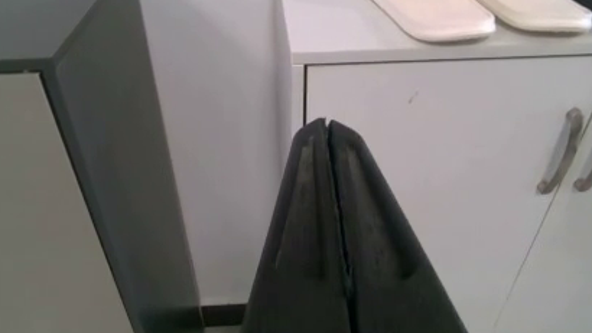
Along the camera's viewing axis, the spot at <106, 198> is 36 cm out.
Measured from the camera, the farther of the spot at <146, 196> and the spot at <562, 116> is the spot at <146, 196>.
Comparing the spot at <517, 80> with the spot at <5, 314>, the nearer to the camera is the spot at <517, 80>.
In the real scene, the spot at <517, 80> and the spot at <227, 25> are separated by 31 cm, point to point.
The distance between the lens and the spot at <227, 25> is 51 cm.
The real-world distance between the spot at <106, 198> and the spot at <5, 314> is approximately 17 cm.
The photo places the spot at <504, 319> at a depth of 51 cm.
